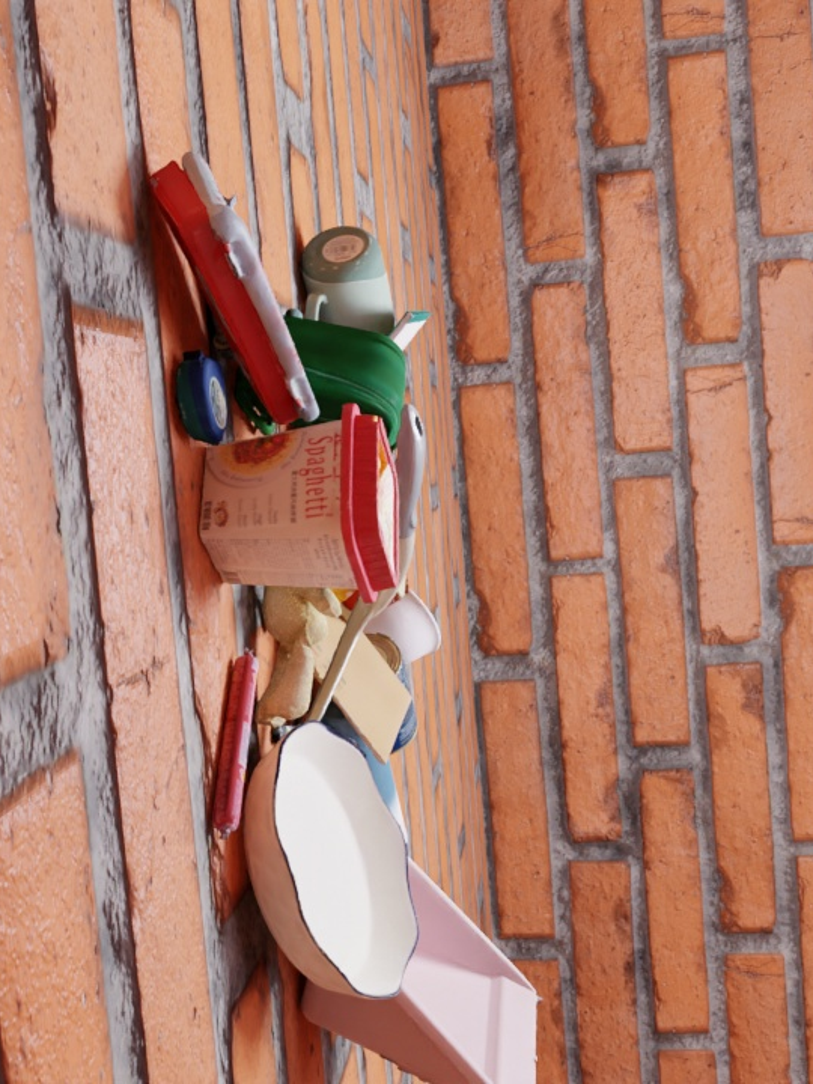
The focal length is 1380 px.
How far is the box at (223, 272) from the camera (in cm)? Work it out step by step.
Edge pixels: (173, 162), (307, 422)
True size parallel to the image plane ≈ 19.3 cm
Size in pixels = √((307 − 173)² + (422 − 162)²) = 292 px
Depth = focal length × true size / size in pixels = 1380 × 19.3 / 292 = 91.2 cm
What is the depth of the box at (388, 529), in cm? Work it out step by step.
Edge pixels: (393, 458), (342, 605)
True size parallel to the image plane ≈ 14.9 cm
Size in pixels = √((393 − 342)² + (605 − 458)²) = 156 px
Depth = focal length × true size / size in pixels = 1380 × 14.9 / 156 = 131.8 cm
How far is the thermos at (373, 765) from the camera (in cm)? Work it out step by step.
Edge pixels: (325, 712), (408, 832)
True size parallel to the image plane ≈ 13.9 cm
Size in pixels = √((408 − 325)² + (832 − 712)²) = 146 px
Depth = focal length × true size / size in pixels = 1380 × 13.9 / 146 = 131.4 cm
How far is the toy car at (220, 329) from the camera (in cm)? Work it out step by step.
Edge pixels: (216, 235), (225, 364)
True size parallel to the image plane ≈ 9.3 cm
Size in pixels = √((225 − 216)² + (364 − 235)²) = 129 px
Depth = focal length × true size / size in pixels = 1380 × 9.3 / 129 = 99.5 cm
